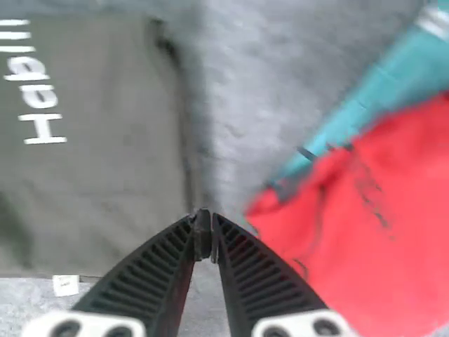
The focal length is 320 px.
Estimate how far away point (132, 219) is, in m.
0.226
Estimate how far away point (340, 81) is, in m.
0.184
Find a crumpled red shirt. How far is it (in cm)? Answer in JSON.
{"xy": [379, 232], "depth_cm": 19.2}
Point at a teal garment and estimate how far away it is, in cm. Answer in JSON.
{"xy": [393, 78], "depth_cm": 17.5}
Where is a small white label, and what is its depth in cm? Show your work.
Position in the image: (66, 285)
Opposite edges: (52, 286), (79, 286)
Size in pixels = 79 - 52 = 27 px
True size: about 2.2 cm
Depth = focal length * true size / size in pixels = 320 * 2.2 / 27 = 26.1 cm
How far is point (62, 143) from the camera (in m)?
0.205
